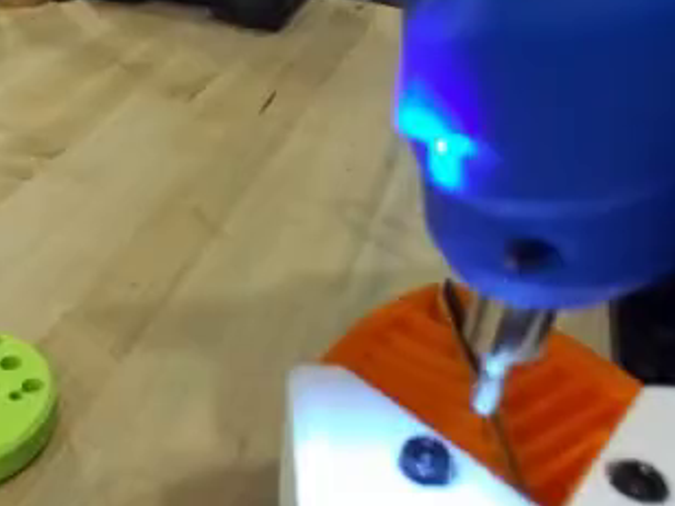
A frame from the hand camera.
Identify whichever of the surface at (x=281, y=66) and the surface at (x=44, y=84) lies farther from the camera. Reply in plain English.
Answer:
The surface at (x=281, y=66) is deeper.
